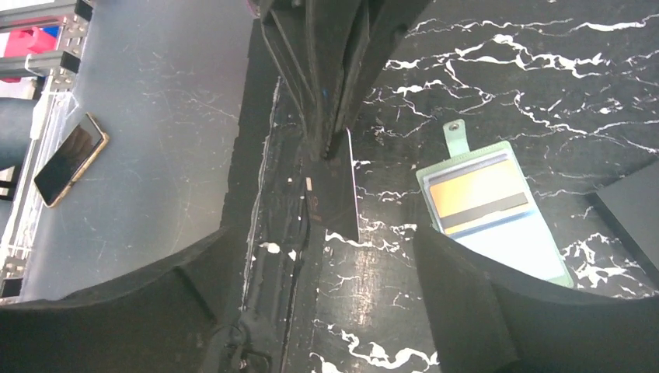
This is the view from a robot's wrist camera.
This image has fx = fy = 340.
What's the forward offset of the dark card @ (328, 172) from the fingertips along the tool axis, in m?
0.047 meters.

